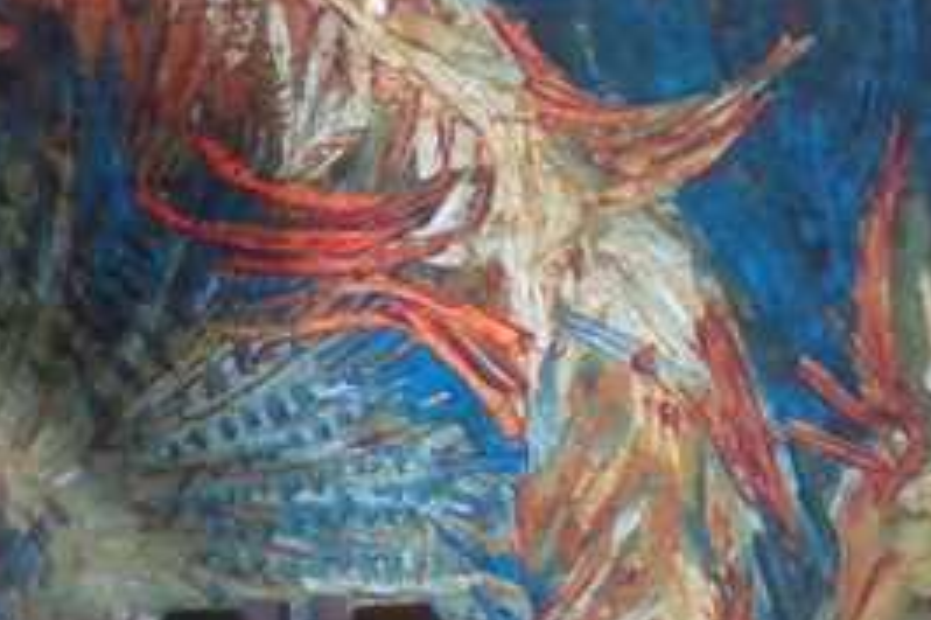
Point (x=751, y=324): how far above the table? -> 0mm
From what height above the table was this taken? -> 426mm
